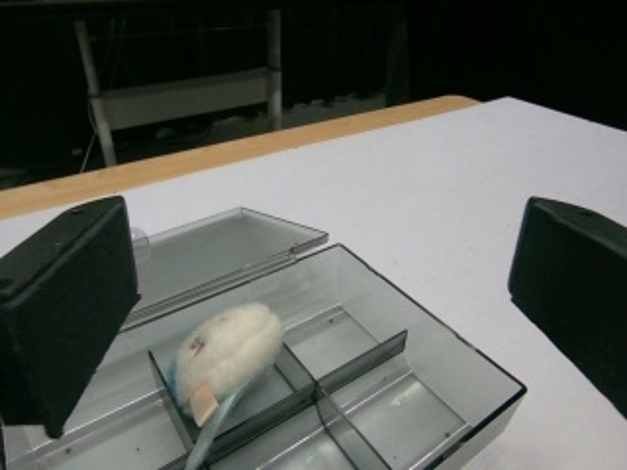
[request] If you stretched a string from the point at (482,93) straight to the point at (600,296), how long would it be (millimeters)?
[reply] Around 1200 mm.
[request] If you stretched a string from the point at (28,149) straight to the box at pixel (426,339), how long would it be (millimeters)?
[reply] Around 1862 mm.
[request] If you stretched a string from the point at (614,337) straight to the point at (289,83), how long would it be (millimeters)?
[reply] Around 2439 mm.
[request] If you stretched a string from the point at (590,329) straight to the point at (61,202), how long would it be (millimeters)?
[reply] Around 436 mm.
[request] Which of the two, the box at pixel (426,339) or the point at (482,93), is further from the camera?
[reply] The point at (482,93) is farther.
